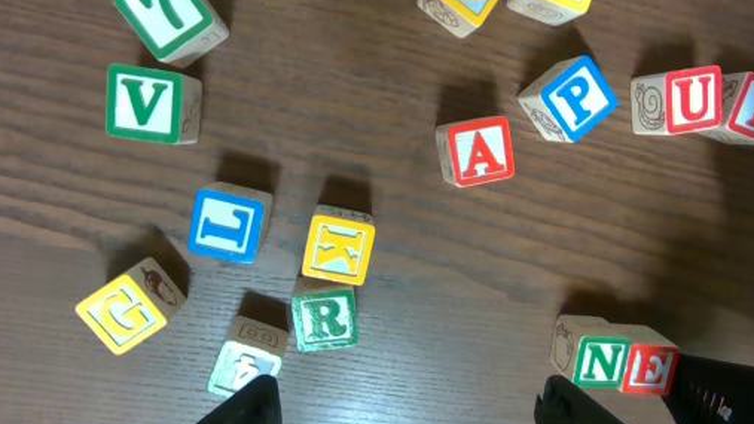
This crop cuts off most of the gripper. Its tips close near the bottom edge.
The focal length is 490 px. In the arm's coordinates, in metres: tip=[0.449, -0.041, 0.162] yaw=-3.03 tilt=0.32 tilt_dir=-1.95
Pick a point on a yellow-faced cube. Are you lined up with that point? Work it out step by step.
Yellow-faced cube: pixel (339, 241)
Where the gripper would land: (358, 252)
Gap right in the picture ≈ -0.008 m
Gap up in the picture ≈ 0.005 m
Picture right, in the arm's axes = (cos(yaw), sin(yaw)) = (cos(-3.03), sin(-3.03)) = (-0.994, -0.111)
Picture up, in the arm's axes = (-sin(yaw), cos(yaw)) = (0.111, -0.994)
Move = gap right × picture right + gap up × picture up = -0.008 × (-0.994, -0.111) + 0.005 × (0.111, -0.994) = (0.009, -0.004) m
New position = tip + move = (0.449, -0.041) + (0.009, -0.004) = (0.458, -0.045) m
Distance to move = √(0.009² + (-0.004)²) = 0.010 m
Lined up (within 0.02 m)? 0.010 < 0.02, so yes
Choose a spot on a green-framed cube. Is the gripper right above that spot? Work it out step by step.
Green-framed cube: pixel (155, 97)
Where the gripper would land: (358, 252)
Gap right in the picture ≈ -0.086 m
Gap up in the picture ≈ 0.069 m
Picture right, in the arm's axes = (cos(yaw), sin(yaw)) = (cos(-3.03), sin(-3.03)) = (-0.994, -0.111)
Picture up, in the arm's axes = (-sin(yaw), cos(yaw)) = (0.111, -0.994)
Move = gap right × picture right + gap up × picture up = -0.086 × (-0.994, -0.111) + 0.069 × (0.111, -0.994) = (0.093, -0.059) m
New position = tip + move = (0.449, -0.041) + (0.093, -0.059) = (0.542, -0.100) m
Distance to move = √(0.093² + (-0.059)²) = 0.110 m
Lined up (within 0.02 m)? 0.110 ≥ 0.02, so no
